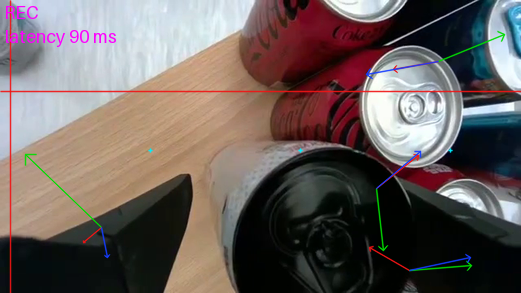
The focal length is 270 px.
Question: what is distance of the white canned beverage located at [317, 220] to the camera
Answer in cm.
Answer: 7.6

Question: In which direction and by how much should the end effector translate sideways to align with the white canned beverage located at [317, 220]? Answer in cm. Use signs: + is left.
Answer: -0.6

